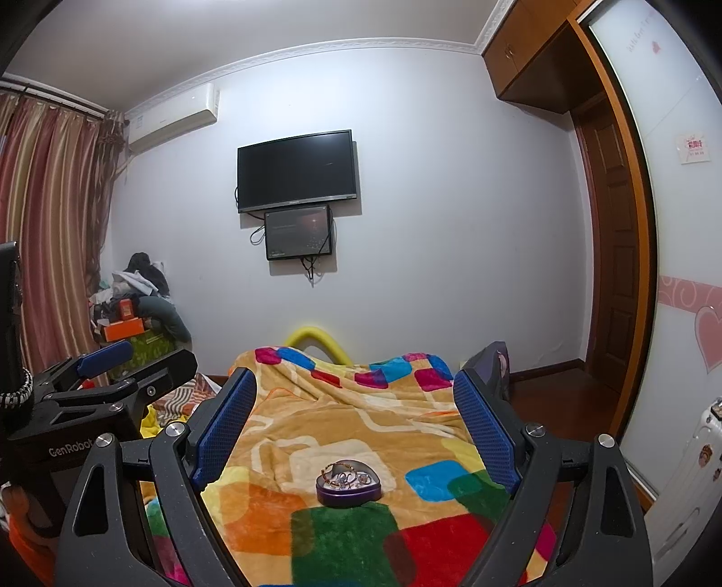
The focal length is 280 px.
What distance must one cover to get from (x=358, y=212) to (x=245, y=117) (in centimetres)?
106.9

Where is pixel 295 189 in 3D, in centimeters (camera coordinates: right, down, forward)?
(-32.7, -63.7, 151.8)

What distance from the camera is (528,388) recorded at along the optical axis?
1611 millimetres

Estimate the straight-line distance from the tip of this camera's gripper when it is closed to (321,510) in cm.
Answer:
36.0

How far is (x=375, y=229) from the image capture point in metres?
1.606

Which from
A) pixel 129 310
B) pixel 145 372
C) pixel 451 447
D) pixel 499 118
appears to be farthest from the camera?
pixel 499 118

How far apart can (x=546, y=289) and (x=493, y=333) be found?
0.522 m

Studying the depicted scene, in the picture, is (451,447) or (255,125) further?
(255,125)

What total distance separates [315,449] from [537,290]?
1.783 metres

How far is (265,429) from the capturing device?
581mm

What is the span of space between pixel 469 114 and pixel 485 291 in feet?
3.976

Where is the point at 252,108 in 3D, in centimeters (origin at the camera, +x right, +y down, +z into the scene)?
(-68.1, -131.2, 150.4)

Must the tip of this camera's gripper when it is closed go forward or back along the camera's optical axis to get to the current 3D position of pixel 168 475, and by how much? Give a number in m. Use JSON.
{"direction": "back", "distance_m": 0.071}

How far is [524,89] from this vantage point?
1196 millimetres

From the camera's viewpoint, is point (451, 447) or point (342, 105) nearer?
point (451, 447)

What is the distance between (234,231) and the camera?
64.75 inches

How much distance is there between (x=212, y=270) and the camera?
5.538ft

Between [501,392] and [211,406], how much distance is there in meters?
1.633

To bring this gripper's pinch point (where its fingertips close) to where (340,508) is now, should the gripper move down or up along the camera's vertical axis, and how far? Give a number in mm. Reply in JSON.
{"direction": "down", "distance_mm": 287}

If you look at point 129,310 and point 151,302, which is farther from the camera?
point 151,302

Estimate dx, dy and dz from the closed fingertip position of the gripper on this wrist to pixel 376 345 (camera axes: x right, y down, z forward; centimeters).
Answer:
(15.2, 25.3, 158.6)

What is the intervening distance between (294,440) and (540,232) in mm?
1894

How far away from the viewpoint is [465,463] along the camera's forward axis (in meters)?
0.415

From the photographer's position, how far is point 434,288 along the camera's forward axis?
164.4 cm

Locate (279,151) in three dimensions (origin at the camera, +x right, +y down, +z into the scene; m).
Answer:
(-0.441, -0.892, 1.483)

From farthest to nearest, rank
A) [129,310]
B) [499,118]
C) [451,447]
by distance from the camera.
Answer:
[499,118] > [129,310] > [451,447]

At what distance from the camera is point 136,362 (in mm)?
1321
